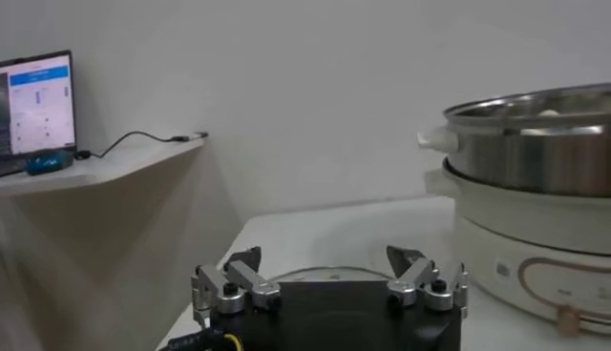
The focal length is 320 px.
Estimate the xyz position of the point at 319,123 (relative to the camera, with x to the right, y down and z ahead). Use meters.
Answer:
(0.031, -0.131, 0.722)

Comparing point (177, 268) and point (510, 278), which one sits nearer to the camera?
point (510, 278)

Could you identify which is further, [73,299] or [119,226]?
[73,299]

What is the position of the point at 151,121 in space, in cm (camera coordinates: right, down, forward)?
(-37.9, -14.5, 77.0)

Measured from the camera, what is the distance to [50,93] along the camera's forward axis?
73.2cm

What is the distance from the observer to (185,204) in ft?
2.670

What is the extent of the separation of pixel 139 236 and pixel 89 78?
1.368ft

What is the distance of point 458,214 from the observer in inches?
16.02

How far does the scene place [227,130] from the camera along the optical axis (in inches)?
29.60

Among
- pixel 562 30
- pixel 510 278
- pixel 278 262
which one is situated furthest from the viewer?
pixel 562 30

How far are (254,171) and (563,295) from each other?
615 mm

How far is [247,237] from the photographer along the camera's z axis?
2.202ft

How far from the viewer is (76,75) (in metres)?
0.764

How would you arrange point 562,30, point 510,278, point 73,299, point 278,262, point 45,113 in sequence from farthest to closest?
point 73,299, point 45,113, point 562,30, point 278,262, point 510,278

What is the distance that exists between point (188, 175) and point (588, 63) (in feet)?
2.954

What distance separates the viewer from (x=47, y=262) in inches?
36.01

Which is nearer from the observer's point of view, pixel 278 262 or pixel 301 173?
pixel 278 262

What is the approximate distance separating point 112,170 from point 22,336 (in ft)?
2.545

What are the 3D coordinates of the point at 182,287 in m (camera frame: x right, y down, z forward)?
(-0.344, 0.299, 0.878)

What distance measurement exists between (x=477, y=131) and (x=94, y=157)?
2.222ft

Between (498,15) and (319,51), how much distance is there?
0.365 m

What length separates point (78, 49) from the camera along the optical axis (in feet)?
2.450

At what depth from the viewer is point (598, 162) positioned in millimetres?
256
